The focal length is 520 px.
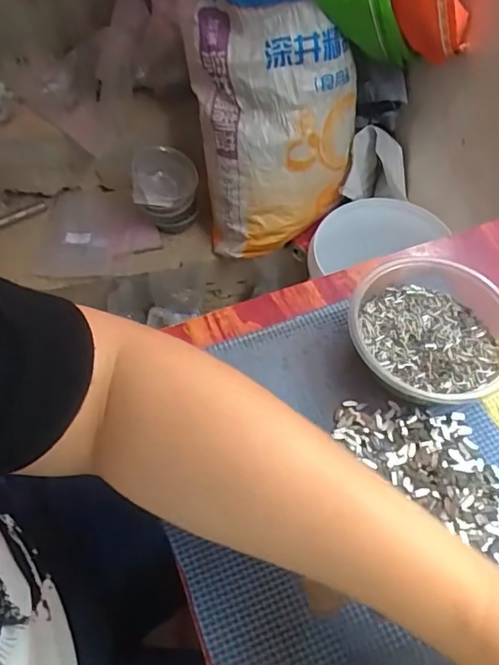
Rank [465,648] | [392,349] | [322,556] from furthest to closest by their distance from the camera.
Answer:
[392,349] → [322,556] → [465,648]

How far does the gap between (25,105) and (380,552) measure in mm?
1228

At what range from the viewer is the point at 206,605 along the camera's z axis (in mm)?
303

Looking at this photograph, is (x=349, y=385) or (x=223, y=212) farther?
(x=223, y=212)

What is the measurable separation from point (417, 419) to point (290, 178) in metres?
0.715

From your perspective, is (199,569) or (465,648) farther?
(199,569)

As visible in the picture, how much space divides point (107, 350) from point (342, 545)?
14.7 cm

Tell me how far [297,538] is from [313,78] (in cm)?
85.1

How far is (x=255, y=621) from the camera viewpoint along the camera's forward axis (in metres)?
0.299

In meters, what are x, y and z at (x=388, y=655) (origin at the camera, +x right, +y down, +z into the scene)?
(0.077, 0.180, 0.287)

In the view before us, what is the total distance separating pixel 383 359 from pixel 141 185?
0.851 metres

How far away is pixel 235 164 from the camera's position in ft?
3.188

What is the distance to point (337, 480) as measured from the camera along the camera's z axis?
244 millimetres

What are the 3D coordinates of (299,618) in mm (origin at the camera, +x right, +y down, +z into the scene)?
(29, 165, 297)

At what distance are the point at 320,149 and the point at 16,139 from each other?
2.256ft

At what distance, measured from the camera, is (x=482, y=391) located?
0.327 meters

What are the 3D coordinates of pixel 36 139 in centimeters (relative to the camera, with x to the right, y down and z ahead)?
(-47.0, -42.7, 114.4)

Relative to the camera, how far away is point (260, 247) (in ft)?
3.526

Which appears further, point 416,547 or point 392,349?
point 392,349

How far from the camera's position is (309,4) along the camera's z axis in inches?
33.68

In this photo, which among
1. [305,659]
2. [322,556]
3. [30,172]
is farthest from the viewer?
[30,172]

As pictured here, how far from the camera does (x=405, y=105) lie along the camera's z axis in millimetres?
1102

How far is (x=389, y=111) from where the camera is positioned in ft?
3.688
